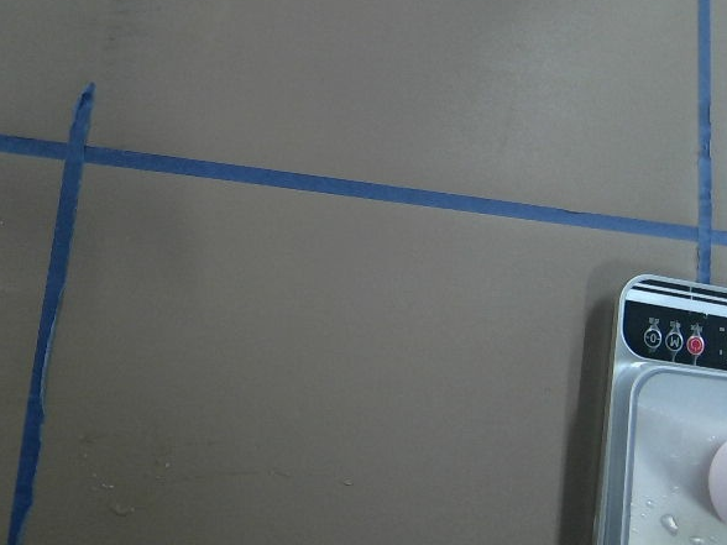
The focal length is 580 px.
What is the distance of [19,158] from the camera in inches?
12.63

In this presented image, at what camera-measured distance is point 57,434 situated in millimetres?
311

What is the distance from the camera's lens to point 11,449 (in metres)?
0.307

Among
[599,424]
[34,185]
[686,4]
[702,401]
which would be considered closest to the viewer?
[34,185]

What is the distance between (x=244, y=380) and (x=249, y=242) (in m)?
0.080

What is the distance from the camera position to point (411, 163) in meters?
0.360

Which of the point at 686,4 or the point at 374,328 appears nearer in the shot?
the point at 374,328

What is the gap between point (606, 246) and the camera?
14.84 inches

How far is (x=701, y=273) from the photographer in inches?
15.24

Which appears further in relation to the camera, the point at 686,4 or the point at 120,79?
the point at 686,4

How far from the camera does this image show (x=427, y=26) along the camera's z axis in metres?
0.371

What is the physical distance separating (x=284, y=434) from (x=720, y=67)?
0.386 metres

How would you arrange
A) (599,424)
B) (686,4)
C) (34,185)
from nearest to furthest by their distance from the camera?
1. (34,185)
2. (599,424)
3. (686,4)

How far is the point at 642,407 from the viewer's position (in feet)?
1.100

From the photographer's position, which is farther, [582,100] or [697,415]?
[582,100]

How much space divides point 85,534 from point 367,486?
15.7cm

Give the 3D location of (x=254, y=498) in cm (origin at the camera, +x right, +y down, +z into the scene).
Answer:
(-6.2, 12.8, 32.5)

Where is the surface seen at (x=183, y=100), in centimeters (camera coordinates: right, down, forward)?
(-10.7, -10.2, 34.0)

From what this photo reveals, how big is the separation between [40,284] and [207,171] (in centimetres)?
11.2

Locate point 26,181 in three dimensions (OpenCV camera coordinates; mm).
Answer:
(-190, -52, 320)

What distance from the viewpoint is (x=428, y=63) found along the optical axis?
0.368 meters

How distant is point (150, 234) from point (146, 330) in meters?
0.055

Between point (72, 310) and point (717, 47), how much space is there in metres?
0.458
